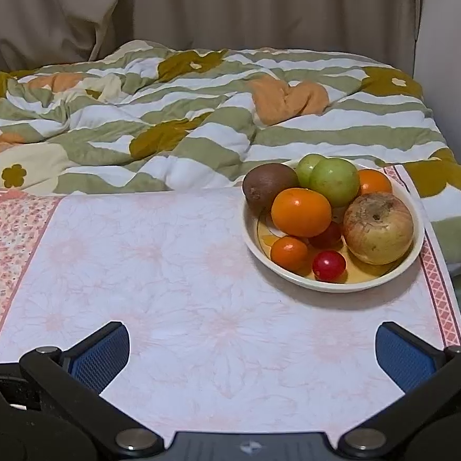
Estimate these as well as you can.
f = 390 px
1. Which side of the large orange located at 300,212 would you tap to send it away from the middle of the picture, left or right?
left
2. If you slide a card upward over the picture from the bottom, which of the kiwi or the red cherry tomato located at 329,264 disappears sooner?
the red cherry tomato
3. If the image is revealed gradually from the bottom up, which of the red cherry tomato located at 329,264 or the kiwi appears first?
the red cherry tomato
